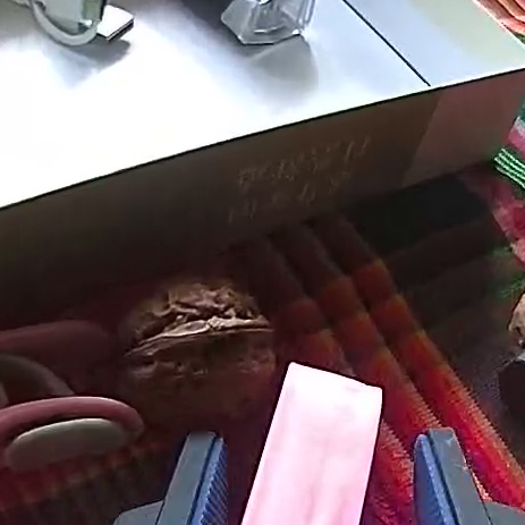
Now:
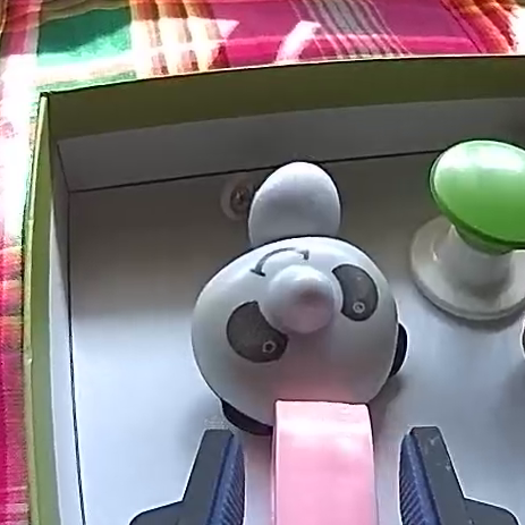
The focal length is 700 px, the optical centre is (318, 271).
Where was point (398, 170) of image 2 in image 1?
out of view
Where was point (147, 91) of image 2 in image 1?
out of view
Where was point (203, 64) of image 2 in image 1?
out of view
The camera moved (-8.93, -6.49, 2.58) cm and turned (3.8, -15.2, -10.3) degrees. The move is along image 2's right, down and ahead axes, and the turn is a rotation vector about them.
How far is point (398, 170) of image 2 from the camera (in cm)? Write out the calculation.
In image 1: out of view, so can't triangulate
Estimated depth ≈ 19.8 cm
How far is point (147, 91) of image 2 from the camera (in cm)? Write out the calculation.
In image 1: out of view, so can't triangulate
Estimated depth ≈ 16.4 cm
